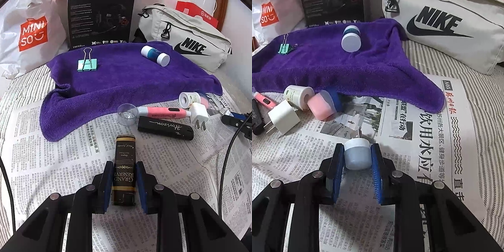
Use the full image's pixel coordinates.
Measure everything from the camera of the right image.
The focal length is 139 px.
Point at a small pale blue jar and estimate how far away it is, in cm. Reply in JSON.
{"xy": [357, 156], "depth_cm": 10.5}
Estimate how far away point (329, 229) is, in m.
0.080
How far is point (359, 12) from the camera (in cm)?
33.7
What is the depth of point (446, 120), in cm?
13.5
